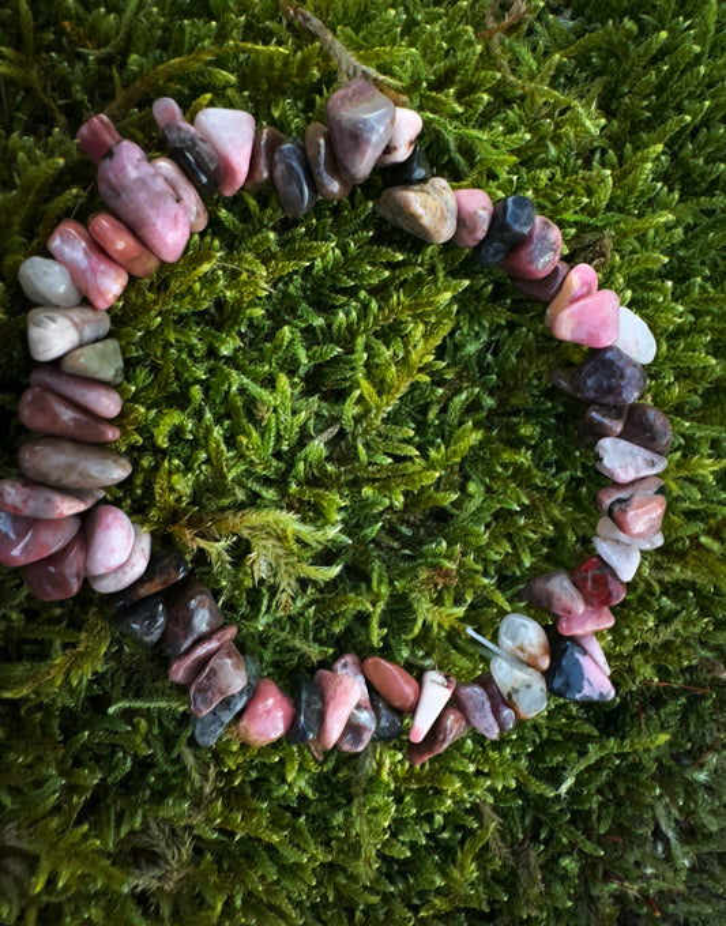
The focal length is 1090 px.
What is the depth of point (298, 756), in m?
0.144
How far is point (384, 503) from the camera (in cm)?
14.6
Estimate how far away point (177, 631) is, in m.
0.135
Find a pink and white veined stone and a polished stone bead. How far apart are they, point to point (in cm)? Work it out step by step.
Pink and white veined stone: pixel (87, 264), depth ≈ 12.7 cm
Polished stone bead: pixel (143, 200), depth ≈ 12.7 cm
Gap in the image plane ≈ 1.0 cm
Depth gap = 12.7 - 12.7 = 0.0 cm
Straight-line distance = sqrt(gap in the image plane^2 + depth gap^2) = sqrt(1.0^2 + 0.0^2) = 1.0 cm
